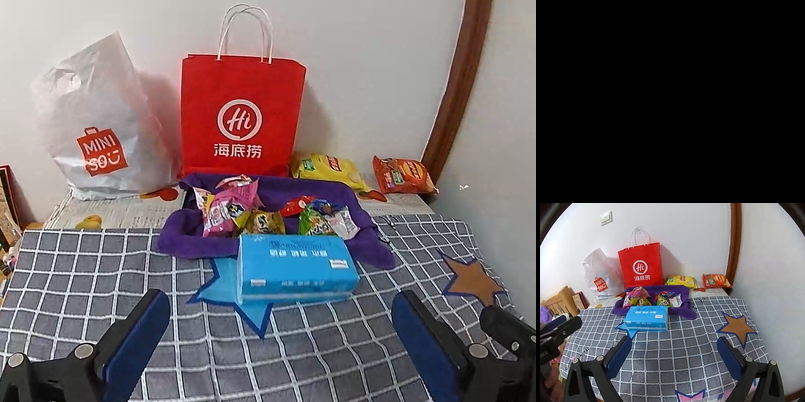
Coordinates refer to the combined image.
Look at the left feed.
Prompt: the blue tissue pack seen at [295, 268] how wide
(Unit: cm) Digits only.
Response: 9.1

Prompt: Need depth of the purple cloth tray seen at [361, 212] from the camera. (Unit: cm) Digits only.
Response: 51.4

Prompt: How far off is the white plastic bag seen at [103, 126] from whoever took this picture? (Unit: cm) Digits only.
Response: 40.0

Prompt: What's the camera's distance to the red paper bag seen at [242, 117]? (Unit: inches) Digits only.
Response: 19.9

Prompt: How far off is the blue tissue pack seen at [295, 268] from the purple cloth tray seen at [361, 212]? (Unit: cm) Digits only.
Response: 22.5

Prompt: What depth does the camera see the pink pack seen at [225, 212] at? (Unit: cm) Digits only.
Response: 40.6

